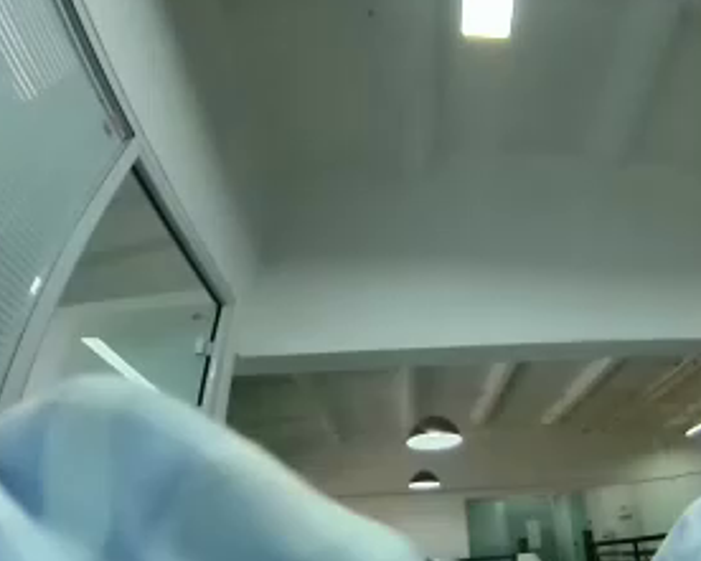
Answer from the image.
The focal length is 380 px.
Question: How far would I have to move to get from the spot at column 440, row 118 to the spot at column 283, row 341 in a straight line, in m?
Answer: 1.664 m

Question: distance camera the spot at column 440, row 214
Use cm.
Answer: 250.8 cm

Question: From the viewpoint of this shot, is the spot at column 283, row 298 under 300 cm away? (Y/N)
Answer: Y

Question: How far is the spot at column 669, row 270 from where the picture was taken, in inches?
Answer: 82.0 in

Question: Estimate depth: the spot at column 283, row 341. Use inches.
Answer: 78.3 in

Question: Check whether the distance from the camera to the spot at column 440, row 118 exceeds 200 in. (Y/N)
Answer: N

